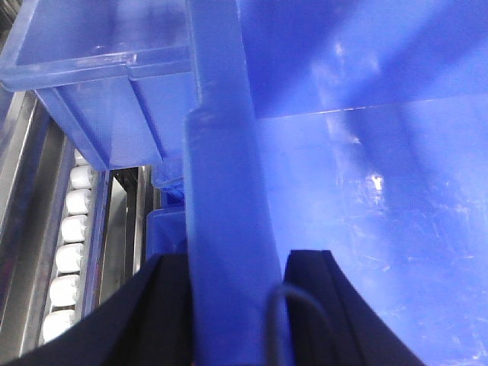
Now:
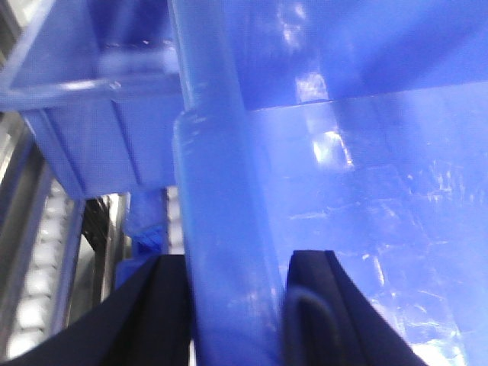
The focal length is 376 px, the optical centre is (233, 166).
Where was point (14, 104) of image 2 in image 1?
[23, 83]
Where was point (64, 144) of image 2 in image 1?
[82, 121]
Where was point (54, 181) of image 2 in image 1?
[77, 152]
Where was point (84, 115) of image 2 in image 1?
[99, 92]
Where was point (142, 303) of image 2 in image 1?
on the gripper
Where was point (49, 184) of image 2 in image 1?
[72, 152]
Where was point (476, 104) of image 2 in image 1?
out of view
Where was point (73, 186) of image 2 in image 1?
[96, 159]
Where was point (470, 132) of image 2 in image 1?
out of view
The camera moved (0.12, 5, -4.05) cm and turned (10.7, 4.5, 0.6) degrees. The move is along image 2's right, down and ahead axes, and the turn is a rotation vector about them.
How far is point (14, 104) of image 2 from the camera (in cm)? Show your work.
Match in image 1: (23, 83)
Lens distortion: small
Without the rotation = (23, 83) rotated by (-10.7, -4.5, -0.6) degrees = (-13, 155)
Disparity in y = 155 - 104 = 51 px
Pixels from centre = 155 - 166 = -11 px
Depth = (focal length * move down - pixels from centre * move ahead) / disparity = (376 * 5 - (-11) * (-4.05)) / 51 = (1880 - 44.55) / 51 = 1835.45 / 51 = 36.0 cm
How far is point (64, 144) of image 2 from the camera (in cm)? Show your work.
Match in image 1: (82, 121)
Lens distortion: small
Without the rotation = (82, 121) rotated by (-10.7, -4.5, -0.6) degrees = (47, 193)
Disparity in y = 193 - 144 = 49 px
Pixels from centre = 193 - 166 = 27 px
Depth = (focal length * move down - pixels from centre * move ahead) / disparity = (376 * 5 - 27 * (-4.05)) / 49 = (1880 - (-109.35)) / 49 = 1989.35 / 49 = 40.6 cm
